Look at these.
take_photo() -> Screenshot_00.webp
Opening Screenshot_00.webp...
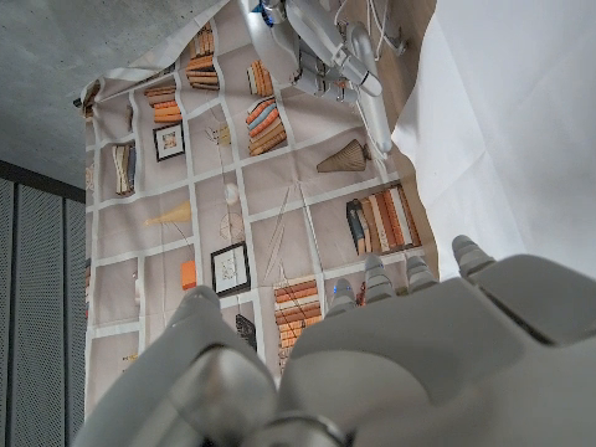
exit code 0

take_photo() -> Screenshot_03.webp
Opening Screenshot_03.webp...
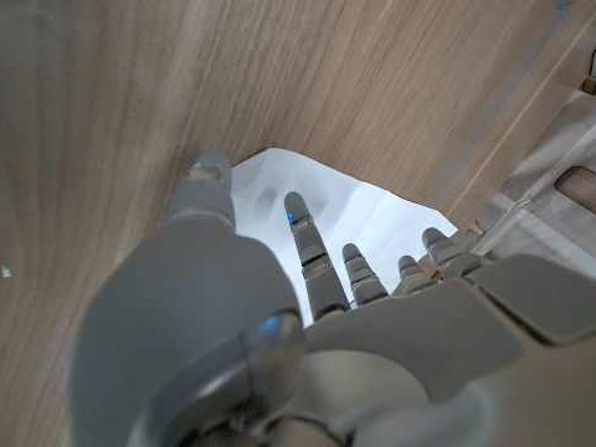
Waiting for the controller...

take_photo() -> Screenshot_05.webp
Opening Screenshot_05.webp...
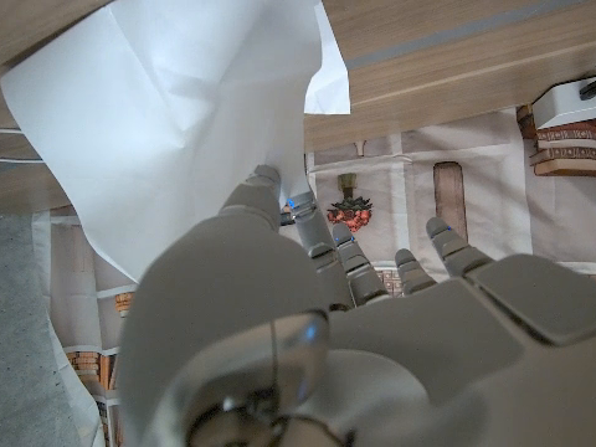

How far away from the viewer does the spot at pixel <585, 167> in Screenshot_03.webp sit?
Around 44.1 cm.

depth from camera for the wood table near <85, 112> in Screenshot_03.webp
Around 13.8 cm.

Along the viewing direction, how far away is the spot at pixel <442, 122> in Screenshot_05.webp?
Around 50.9 cm.

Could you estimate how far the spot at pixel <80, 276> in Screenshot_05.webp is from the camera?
Around 88.5 cm.

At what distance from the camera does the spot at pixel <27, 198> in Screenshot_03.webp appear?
Around 14.6 cm.

